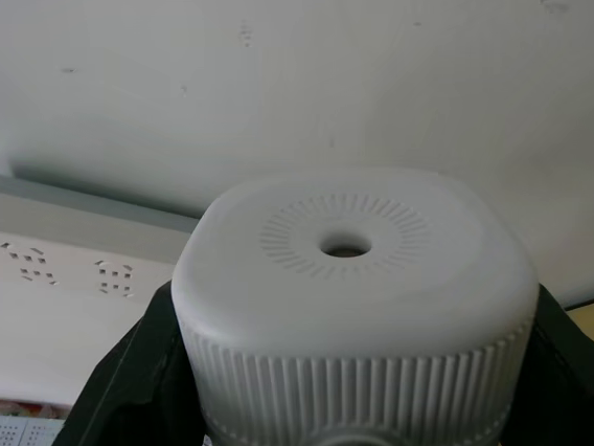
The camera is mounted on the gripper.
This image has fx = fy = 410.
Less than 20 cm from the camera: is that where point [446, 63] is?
yes

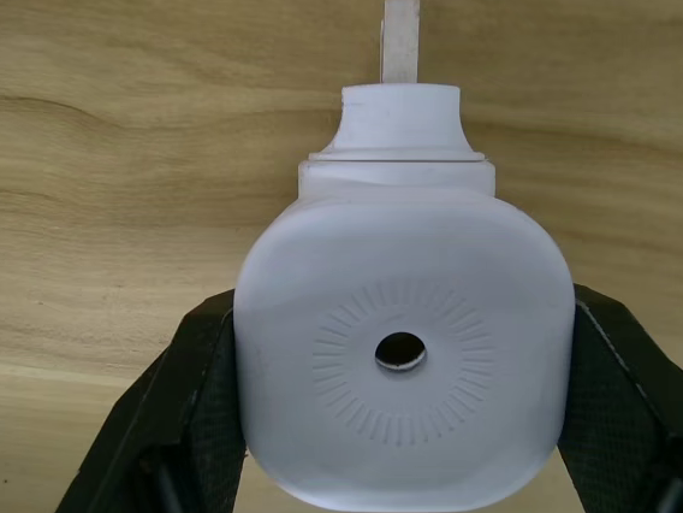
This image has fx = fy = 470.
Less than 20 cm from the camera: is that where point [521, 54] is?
yes

